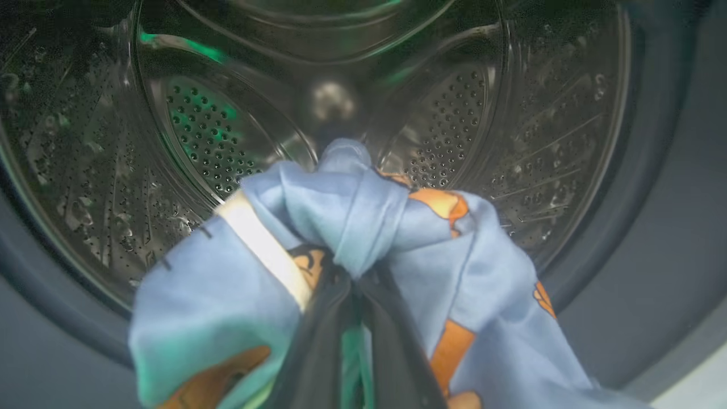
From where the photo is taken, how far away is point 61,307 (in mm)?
124

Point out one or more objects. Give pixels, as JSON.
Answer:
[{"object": "perforated steel drum", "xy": [216, 131]}]

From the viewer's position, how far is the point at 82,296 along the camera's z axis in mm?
136

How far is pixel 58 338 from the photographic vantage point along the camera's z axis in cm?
11.9
